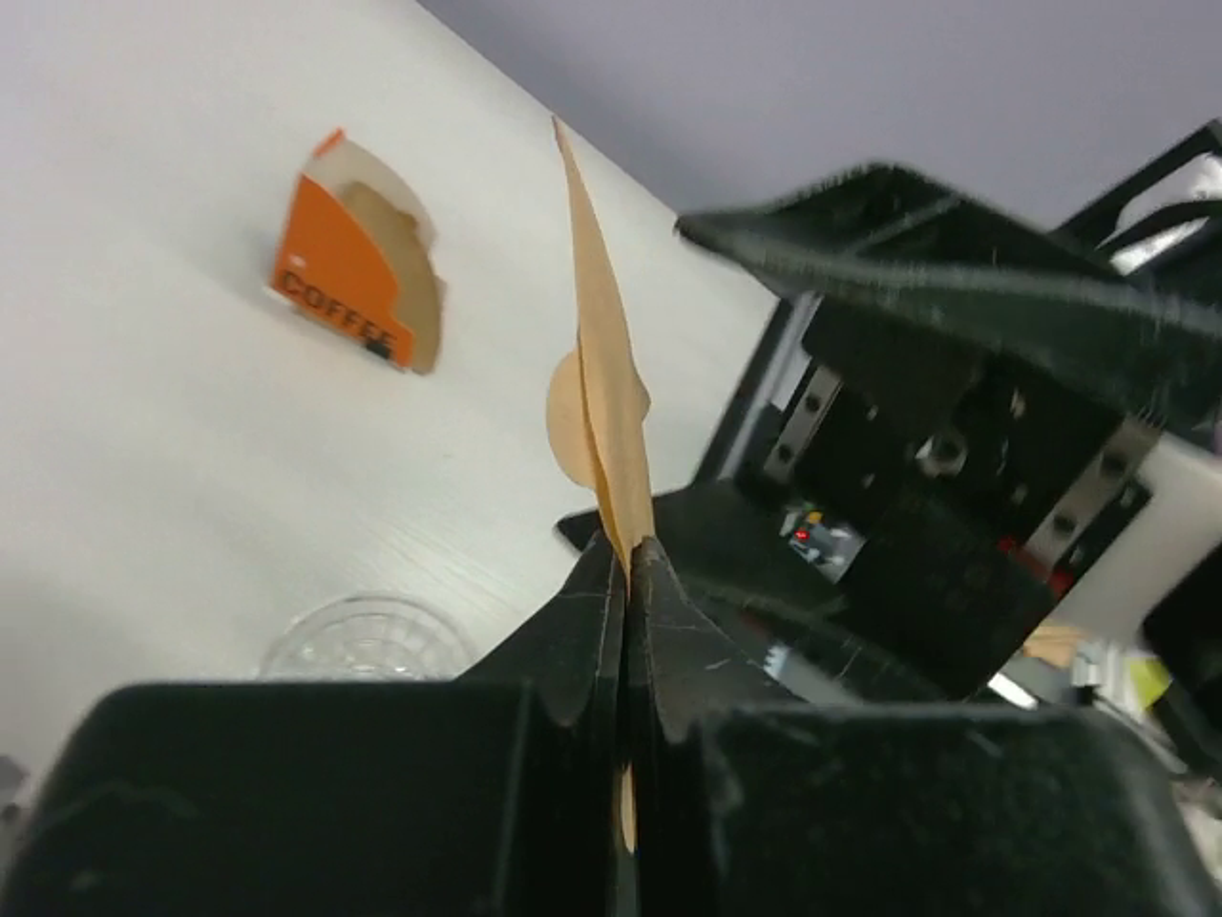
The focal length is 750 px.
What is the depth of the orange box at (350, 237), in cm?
53.6
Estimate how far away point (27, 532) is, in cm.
47.1
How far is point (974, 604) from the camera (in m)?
0.206
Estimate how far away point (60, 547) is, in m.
0.475
